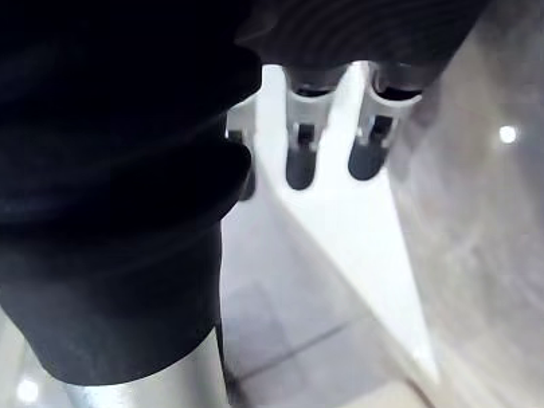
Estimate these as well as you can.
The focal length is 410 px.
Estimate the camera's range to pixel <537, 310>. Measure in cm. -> Approximately 13.6 centimeters.
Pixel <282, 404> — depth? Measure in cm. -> Approximately 83.9 centimeters.
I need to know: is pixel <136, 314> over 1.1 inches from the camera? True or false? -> True.
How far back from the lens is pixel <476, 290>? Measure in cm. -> Approximately 16.9 centimeters.
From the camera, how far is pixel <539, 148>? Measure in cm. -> Approximately 10.4 centimeters.
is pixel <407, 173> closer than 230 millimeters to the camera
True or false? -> True.
